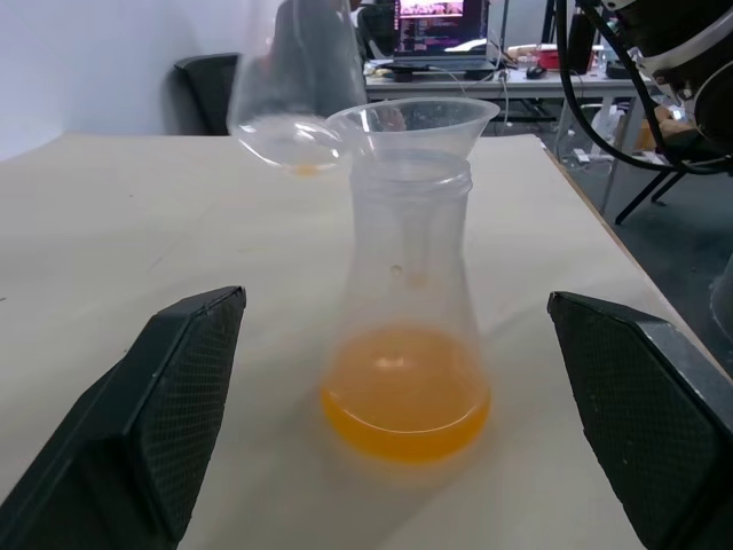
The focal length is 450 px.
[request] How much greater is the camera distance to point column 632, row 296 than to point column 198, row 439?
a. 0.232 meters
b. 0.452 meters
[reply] a.
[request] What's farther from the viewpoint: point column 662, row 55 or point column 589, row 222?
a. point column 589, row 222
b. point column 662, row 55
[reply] a.
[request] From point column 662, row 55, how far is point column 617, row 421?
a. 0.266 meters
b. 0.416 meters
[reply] a.
